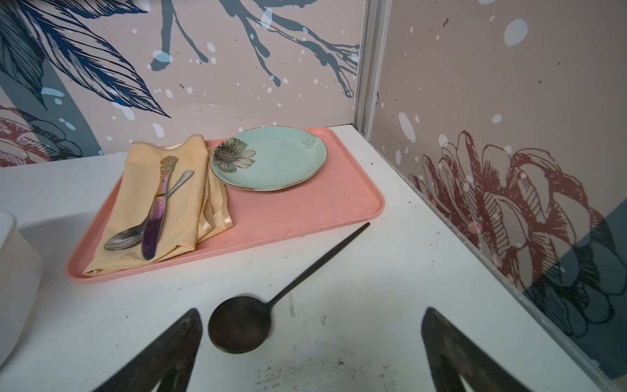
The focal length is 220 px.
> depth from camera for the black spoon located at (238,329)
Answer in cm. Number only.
18.7
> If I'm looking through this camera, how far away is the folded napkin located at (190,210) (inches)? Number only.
11.0
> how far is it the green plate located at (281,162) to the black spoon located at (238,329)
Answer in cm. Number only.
25.5
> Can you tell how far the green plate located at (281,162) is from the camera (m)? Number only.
0.386
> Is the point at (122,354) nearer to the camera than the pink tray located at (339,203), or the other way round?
point at (122,354)
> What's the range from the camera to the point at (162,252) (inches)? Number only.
9.3
